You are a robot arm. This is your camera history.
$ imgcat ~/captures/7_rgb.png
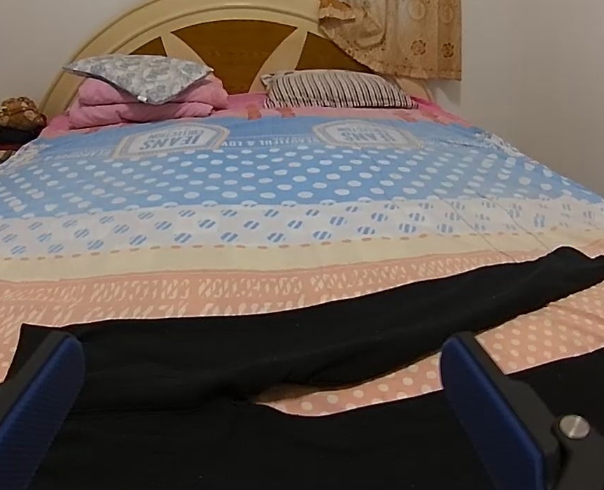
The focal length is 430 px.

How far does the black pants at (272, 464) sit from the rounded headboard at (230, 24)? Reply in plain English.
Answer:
My estimate is 166 cm.
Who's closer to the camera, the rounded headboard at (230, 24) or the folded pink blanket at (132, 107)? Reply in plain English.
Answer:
The folded pink blanket is nearer.
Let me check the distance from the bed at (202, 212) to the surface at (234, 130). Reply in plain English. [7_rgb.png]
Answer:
Estimated: 53 cm.
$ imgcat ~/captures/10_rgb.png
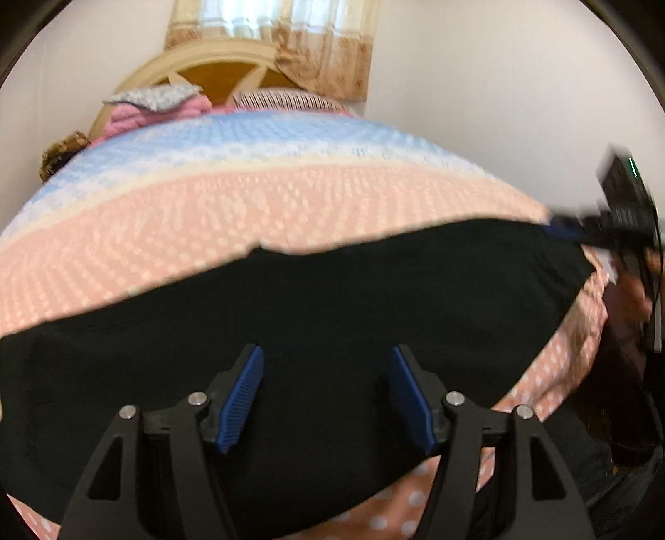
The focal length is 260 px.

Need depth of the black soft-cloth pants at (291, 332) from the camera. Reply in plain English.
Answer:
Approximately 14 cm.
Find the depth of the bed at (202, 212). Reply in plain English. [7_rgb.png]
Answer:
Roughly 67 cm from the viewpoint.
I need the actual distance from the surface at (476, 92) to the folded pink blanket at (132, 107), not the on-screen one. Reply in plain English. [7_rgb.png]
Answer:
It's about 156 cm.
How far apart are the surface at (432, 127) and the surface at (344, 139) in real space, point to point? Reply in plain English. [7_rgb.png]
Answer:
Straight line: 35 cm.
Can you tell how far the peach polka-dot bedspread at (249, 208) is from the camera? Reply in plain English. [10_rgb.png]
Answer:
I'd estimate 24 cm.
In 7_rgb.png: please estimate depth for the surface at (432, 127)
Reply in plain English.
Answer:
Somewhere near 126 cm.
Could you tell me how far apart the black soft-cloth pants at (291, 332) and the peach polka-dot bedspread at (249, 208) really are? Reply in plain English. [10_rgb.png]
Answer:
Roughly 16 cm in a straight line.
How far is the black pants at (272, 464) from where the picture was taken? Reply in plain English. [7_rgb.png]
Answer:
Roughly 29 cm from the viewpoint.
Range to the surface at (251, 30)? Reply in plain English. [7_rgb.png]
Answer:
158 cm from the camera.
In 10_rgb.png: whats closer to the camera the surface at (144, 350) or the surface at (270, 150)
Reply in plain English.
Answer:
The surface at (144, 350).
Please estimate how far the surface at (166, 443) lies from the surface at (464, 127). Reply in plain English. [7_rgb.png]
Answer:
~128 cm
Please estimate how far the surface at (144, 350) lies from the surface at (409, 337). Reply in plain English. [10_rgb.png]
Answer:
Looks like 15 cm.
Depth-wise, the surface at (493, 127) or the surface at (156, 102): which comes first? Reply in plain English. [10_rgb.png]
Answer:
The surface at (156, 102) sits closer.
